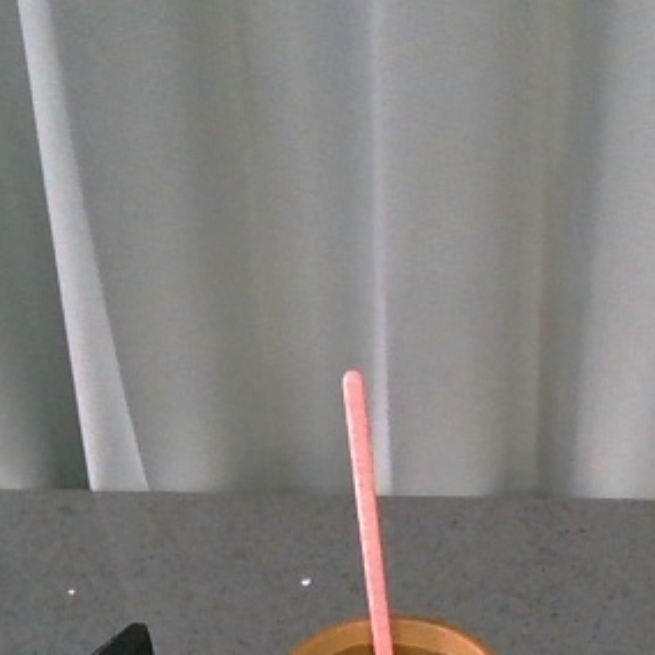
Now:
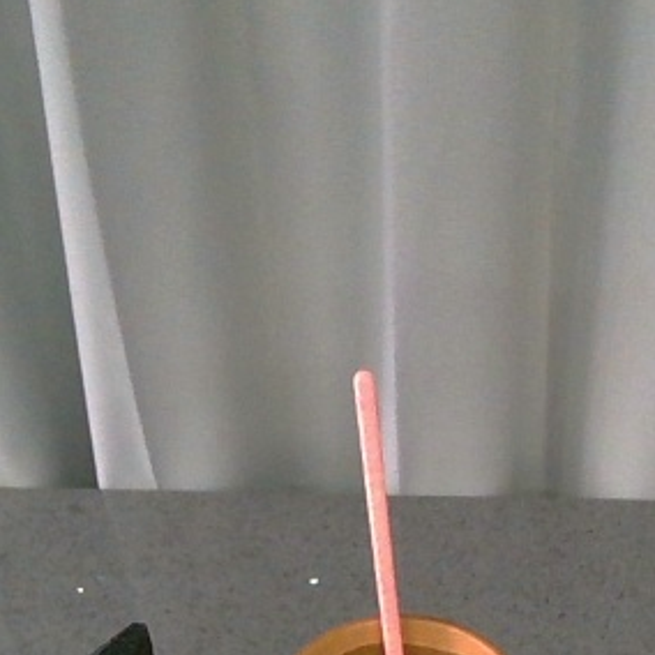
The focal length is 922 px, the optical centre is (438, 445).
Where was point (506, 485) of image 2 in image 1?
[498, 485]
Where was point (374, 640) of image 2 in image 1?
[364, 640]
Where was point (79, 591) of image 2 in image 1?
[70, 593]
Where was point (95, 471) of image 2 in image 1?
[87, 473]
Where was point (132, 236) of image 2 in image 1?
[122, 237]
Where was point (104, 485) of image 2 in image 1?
[96, 486]
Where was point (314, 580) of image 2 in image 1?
[306, 580]
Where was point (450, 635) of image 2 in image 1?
[440, 635]
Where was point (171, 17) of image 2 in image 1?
[161, 17]
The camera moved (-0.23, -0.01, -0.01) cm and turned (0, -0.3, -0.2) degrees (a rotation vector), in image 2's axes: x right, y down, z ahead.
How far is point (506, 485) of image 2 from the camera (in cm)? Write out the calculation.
Match in image 1: (498, 485)
Lens distortion: small
With the camera's turn undone = (498, 485) rotated by (0, 0.3, 0.2) degrees = (503, 485)
Disparity in x = 503 - 506 = -3 px, too small to triangulate
Estimated depth ~ 66.5 cm
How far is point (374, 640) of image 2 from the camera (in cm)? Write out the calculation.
Match in image 1: (364, 640)
Lens distortion: small
With the camera's turn undone = (364, 640) rotated by (0, 0.3, 0.2) degrees = (368, 640)
Disparity in x = 368 - 374 = -6 px, too small to triangulate
Estimated depth ~ 33.9 cm
